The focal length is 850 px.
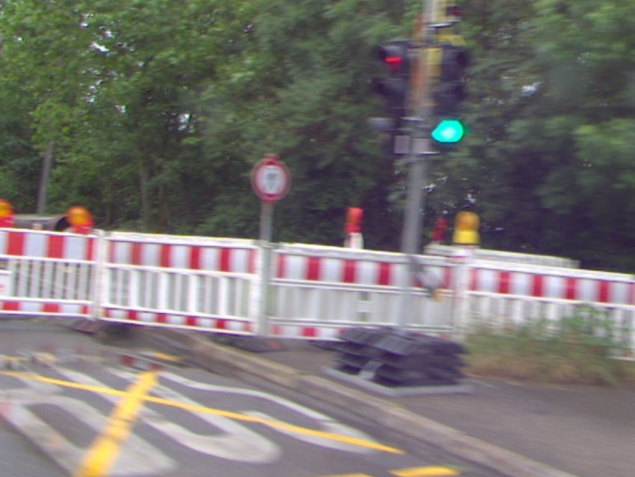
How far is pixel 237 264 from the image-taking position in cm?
928

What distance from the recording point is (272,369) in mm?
8270

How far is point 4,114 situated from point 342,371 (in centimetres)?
2405

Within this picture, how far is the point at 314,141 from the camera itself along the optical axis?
47.2ft

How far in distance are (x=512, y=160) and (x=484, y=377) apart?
4.98m

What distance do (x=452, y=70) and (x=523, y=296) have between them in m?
3.19

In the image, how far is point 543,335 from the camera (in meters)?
8.68

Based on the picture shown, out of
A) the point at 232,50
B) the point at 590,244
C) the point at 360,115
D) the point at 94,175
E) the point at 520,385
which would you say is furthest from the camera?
the point at 94,175

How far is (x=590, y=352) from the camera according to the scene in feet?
29.6

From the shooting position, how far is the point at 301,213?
15794mm

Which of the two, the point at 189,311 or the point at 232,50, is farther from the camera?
the point at 232,50

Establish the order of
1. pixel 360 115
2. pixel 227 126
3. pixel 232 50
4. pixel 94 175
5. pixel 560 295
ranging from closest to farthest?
pixel 560 295 → pixel 360 115 → pixel 227 126 → pixel 232 50 → pixel 94 175

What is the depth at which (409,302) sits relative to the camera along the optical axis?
306 inches

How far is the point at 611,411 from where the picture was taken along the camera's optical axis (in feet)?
24.1

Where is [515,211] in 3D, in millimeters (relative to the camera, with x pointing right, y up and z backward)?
(2840, 379, -11911)

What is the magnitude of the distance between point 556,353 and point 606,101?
3.12 metres

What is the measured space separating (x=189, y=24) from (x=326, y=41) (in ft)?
16.5

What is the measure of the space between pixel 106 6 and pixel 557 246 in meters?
10.9

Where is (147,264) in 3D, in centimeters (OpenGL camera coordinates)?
(-184, -29, -989)

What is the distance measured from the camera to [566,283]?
9.50 metres

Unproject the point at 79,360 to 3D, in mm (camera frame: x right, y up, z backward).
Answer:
(-2212, -1119, -8549)

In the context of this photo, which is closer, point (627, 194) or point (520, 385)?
point (520, 385)

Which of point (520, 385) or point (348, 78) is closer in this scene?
point (520, 385)
